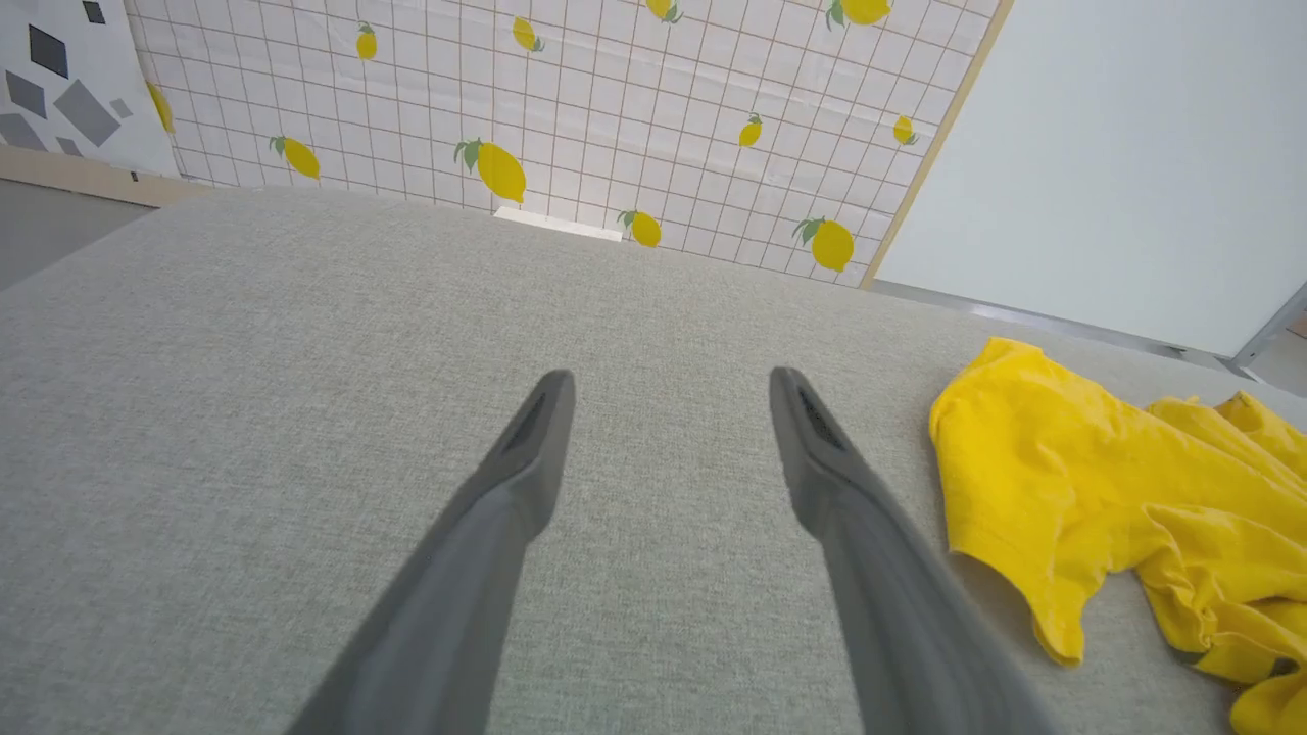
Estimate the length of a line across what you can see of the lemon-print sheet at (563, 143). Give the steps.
Actual size ≈ 124.2 cm
Edges: (175, 143), (932, 143)
Apparent size = 932 - 175 = 757 px
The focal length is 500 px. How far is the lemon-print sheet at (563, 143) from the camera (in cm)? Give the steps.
Distance = focal length * actual size / apparent size = 500 * 124.2 / 757 = 82.0 cm
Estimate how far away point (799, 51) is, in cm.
70.3
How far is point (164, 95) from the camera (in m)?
0.747
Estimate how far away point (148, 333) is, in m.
0.209
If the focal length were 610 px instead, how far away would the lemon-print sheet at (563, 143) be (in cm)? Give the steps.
Distance = focal length * actual size / apparent size = 610 * 124.2 / 757 = 100.1 cm
